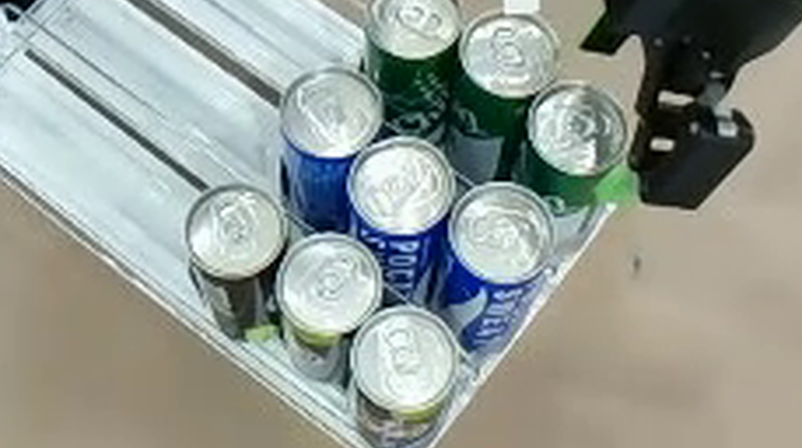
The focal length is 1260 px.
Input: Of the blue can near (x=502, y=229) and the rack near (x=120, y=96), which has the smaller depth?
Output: the blue can
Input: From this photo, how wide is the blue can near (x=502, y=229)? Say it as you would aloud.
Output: two inches
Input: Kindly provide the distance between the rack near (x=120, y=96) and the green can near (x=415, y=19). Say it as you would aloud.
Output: nine inches
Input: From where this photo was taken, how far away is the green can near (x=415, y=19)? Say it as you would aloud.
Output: twenty-five inches
